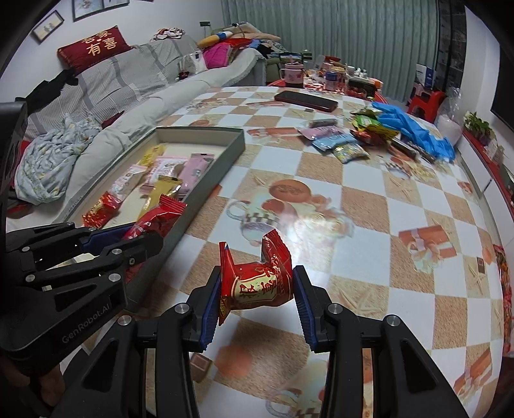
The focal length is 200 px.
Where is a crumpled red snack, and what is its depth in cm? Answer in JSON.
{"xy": [257, 280], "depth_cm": 9.3}
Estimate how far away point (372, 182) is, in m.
0.244
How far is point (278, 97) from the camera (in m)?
0.447
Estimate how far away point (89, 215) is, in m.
0.203
